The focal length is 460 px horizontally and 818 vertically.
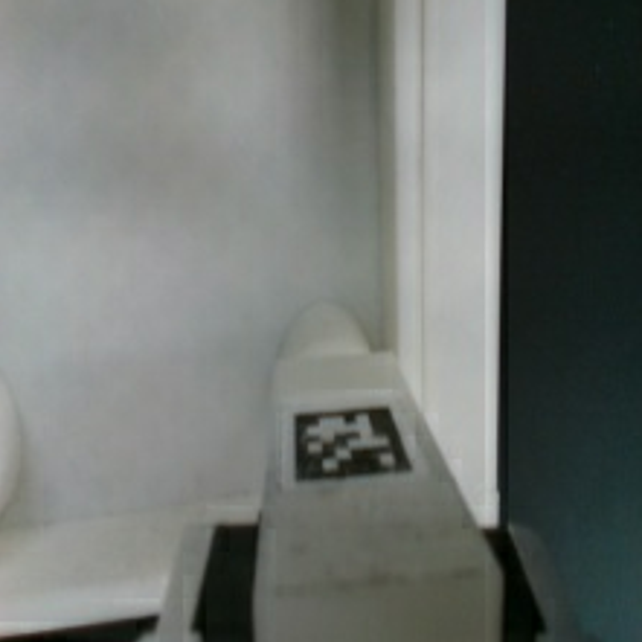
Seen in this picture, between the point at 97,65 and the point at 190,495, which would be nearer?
the point at 97,65

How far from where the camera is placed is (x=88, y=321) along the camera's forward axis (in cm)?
15.0

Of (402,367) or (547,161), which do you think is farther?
(547,161)

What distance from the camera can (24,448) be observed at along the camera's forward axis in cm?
15.4

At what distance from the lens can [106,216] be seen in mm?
145

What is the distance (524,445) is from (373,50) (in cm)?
9.3

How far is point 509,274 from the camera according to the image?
154mm

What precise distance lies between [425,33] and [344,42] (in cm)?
3.3

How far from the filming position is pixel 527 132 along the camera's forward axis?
147mm

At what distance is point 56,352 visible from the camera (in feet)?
0.494

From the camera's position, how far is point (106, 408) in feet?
0.505

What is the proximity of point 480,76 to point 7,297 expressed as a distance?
0.482 feet

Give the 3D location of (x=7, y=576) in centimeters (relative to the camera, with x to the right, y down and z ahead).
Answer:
(-9.6, 4.4, 14.2)

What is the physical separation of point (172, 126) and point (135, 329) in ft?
0.129

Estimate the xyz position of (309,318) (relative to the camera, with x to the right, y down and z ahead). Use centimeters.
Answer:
(-0.4, -0.1, 14.9)

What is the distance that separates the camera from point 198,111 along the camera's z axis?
0.142 metres

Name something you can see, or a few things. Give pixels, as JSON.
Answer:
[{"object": "leg", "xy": [352, 460]}]
